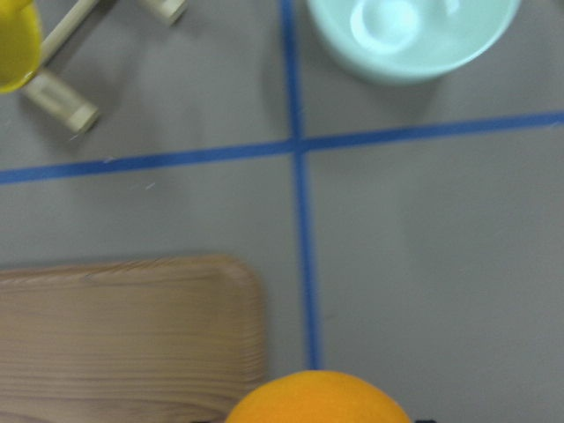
- measured depth of the spot at 170,26 (cm): 29
- lens-to-spot at 491,211 distance (cm): 29
- measured depth of the spot at 508,390 (cm): 29
- the spot at 544,263 camera range (cm): 29
- the spot at 318,197 depth estimate (cm): 29
